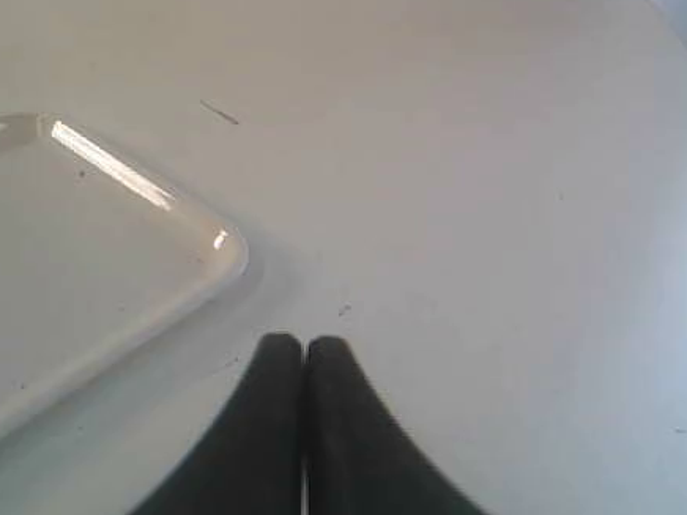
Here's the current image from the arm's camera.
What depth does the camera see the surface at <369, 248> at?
Approximately 39.6 centimetres.
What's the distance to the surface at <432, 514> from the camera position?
Estimated at 7.6 centimetres.
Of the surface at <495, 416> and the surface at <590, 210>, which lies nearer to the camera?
The surface at <495, 416> sits closer.
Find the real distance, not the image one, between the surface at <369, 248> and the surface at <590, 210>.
roughly 13.0 centimetres
